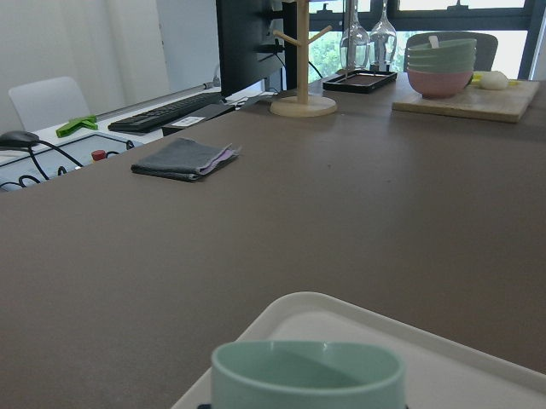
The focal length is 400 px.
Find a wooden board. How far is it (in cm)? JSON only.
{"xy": [505, 106], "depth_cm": 76.7}
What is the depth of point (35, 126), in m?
1.821
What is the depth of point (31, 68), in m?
2.350
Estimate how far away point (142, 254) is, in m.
0.401
